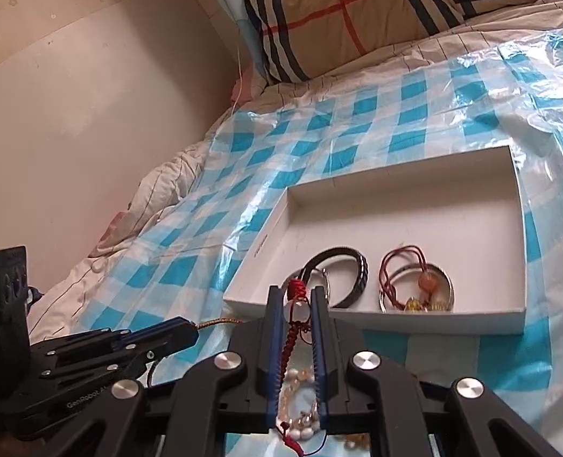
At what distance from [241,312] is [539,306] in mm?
287

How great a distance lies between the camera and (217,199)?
661 millimetres

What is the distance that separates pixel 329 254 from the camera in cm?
34.3

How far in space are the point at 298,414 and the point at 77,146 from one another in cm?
91.4

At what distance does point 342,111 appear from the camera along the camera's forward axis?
2.311ft

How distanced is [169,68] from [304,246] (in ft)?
3.267

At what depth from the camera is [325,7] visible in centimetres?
80.1

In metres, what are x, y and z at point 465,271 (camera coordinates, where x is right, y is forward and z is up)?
(0.154, 0.247, -0.037)

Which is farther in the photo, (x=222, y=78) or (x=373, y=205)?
(x=222, y=78)

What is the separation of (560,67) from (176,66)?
117.1 centimetres

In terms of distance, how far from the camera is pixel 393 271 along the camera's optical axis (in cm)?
29.4

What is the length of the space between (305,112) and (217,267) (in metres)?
0.503

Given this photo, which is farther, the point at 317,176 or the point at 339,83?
the point at 339,83

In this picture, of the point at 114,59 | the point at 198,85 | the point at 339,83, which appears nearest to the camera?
the point at 339,83

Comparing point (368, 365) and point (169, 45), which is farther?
point (169, 45)

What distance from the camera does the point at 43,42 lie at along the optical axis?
696 millimetres

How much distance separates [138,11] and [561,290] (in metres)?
1.364

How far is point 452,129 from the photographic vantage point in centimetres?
40.4

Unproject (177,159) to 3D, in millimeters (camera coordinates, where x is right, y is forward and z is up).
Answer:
(-283, 857, 186)

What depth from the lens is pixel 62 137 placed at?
0.768 metres

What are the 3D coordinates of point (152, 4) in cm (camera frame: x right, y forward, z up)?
(-51.2, 99.2, 85.4)

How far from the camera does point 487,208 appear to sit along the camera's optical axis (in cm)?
27.4

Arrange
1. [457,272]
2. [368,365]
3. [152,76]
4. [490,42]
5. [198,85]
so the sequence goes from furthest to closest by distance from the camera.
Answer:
[198,85], [152,76], [490,42], [457,272], [368,365]
